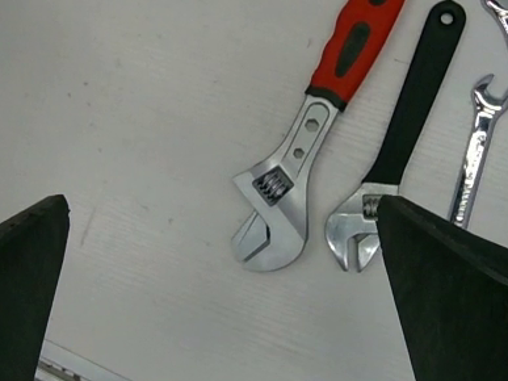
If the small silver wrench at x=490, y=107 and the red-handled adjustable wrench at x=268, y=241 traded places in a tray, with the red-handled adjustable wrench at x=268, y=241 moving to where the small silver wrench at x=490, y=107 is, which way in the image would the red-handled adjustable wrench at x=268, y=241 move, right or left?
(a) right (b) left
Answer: a
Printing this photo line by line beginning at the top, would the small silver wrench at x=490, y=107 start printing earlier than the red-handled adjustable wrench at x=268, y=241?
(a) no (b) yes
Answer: b
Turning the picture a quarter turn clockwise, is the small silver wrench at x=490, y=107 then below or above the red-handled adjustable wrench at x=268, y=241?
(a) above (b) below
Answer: b
